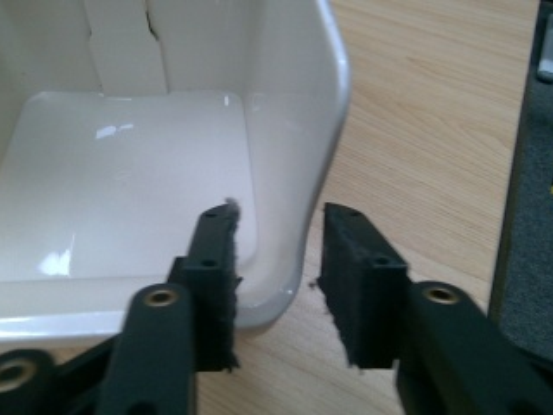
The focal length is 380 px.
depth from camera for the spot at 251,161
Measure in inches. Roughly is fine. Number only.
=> 8
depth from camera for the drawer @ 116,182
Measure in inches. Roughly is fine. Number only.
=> 8
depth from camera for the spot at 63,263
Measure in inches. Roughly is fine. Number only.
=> 7
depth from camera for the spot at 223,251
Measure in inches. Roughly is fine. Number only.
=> 3
